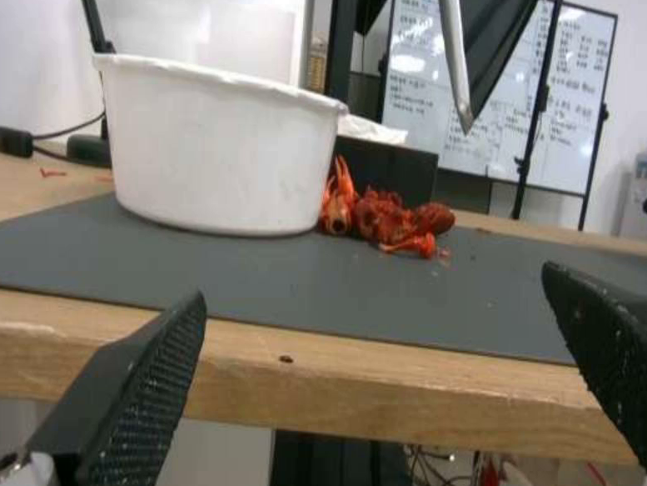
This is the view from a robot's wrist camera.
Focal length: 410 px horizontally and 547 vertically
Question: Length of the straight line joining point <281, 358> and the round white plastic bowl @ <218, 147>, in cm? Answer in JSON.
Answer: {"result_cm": 17.0}

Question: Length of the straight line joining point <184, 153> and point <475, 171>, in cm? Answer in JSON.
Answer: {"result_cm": 260.6}

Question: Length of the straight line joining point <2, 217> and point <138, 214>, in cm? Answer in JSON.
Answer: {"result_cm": 8.7}

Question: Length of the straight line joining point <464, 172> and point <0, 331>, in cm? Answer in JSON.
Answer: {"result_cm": 274.4}

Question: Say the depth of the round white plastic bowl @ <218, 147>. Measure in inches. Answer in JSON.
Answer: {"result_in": 12.0}

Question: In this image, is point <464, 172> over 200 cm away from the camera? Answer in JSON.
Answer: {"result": true}

